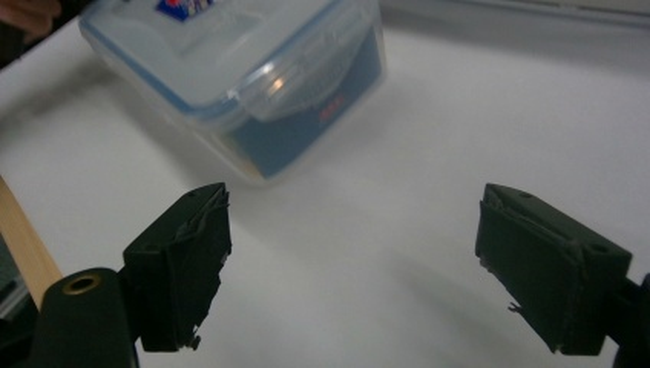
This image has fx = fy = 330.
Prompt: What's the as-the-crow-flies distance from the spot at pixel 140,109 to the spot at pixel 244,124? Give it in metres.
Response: 0.176 metres

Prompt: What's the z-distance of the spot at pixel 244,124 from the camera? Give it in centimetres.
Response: 14.8 centimetres

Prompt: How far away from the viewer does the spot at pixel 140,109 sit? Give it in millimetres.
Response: 274 millimetres

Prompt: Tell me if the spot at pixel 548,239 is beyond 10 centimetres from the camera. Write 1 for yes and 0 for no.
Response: 0

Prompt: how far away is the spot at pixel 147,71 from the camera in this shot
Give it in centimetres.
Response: 17.0 centimetres

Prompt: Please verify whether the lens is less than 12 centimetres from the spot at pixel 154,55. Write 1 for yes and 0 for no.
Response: 0

